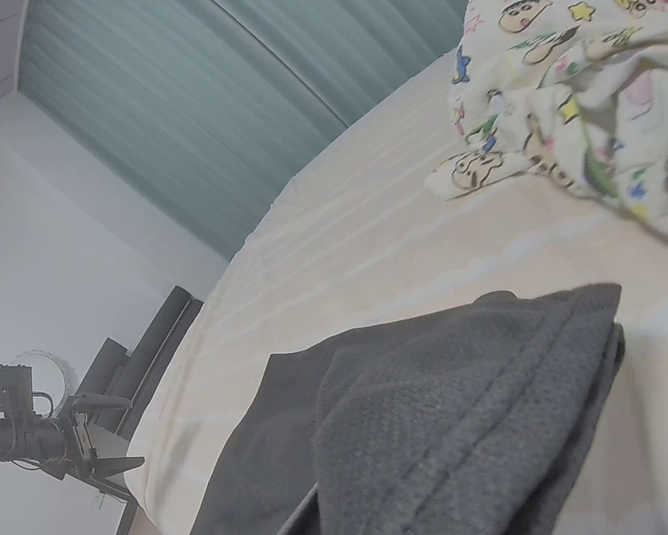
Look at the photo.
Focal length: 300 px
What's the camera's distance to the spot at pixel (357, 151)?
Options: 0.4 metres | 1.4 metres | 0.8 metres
0.8 metres
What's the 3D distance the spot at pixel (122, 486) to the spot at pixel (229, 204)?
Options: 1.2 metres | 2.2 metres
2.2 metres
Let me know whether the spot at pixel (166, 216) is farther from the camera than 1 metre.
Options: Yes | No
Yes
